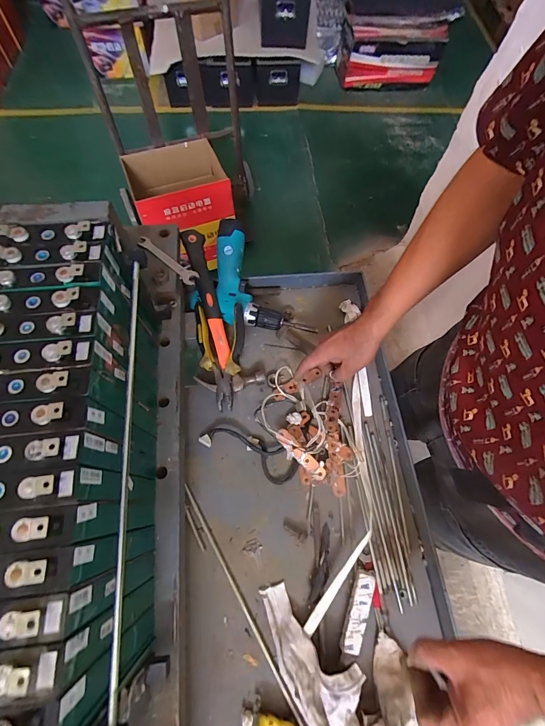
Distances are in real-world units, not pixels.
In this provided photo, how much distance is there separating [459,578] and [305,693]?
825 mm

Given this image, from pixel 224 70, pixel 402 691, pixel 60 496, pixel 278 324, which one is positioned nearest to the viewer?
pixel 60 496

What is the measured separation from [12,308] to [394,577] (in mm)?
626

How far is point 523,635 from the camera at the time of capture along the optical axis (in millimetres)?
886

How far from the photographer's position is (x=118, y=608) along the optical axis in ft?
1.06

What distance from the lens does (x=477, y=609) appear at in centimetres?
97.5

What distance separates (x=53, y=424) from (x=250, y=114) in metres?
2.25

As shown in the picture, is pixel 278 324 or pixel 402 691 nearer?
pixel 402 691

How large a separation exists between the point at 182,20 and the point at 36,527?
1.39 metres

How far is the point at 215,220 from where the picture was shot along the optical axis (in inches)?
50.95

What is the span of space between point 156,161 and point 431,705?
5.122 feet

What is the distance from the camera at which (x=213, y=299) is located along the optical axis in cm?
62.7

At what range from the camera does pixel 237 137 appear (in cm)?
147.4

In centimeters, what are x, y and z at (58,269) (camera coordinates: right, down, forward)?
(-22.9, -10.0, 35.3)

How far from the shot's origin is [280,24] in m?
1.77

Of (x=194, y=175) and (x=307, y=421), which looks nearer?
(x=307, y=421)

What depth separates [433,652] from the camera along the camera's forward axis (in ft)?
1.15

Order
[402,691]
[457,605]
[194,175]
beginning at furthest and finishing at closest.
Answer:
[194,175] > [457,605] > [402,691]

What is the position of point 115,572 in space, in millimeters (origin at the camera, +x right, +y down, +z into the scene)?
(-157, 210, 331)

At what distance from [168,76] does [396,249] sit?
142.8cm

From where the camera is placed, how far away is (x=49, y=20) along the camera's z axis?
5.674 ft

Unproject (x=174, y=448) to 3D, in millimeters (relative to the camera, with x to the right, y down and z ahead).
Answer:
(-149, 131, 505)

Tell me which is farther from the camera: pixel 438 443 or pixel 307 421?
pixel 307 421
